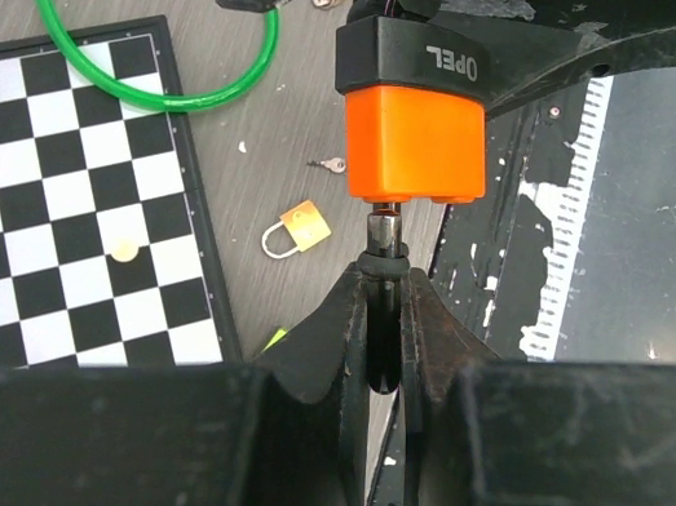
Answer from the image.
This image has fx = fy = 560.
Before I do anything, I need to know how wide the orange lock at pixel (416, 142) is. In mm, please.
Looks like 35 millimeters.

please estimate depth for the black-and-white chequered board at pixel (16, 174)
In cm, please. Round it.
Around 45 centimeters.

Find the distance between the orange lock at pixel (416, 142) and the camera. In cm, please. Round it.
13 centimeters.

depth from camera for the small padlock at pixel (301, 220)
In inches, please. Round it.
Roughly 19 inches.

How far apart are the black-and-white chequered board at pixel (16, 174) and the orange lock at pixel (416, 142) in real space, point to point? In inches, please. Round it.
Roughly 17 inches.

